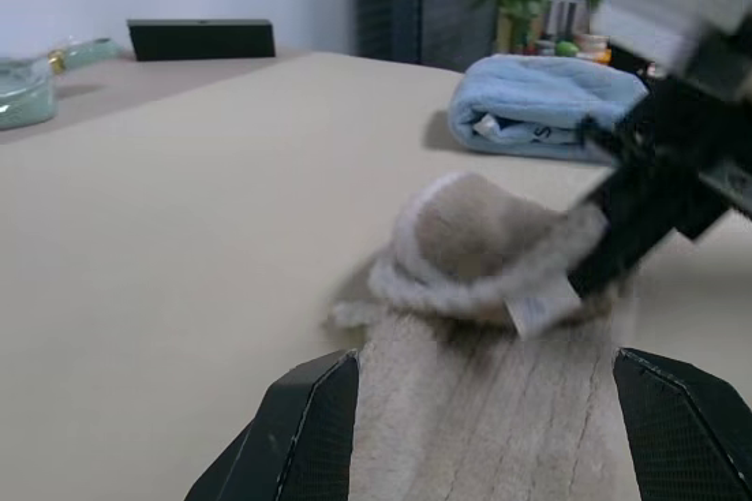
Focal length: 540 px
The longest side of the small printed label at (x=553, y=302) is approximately 2.6 centimeters.
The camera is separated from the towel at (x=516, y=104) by 42.3 centimeters.
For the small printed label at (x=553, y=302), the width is 1.4 centimeters.
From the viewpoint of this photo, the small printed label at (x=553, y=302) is 20.2 centimeters away.
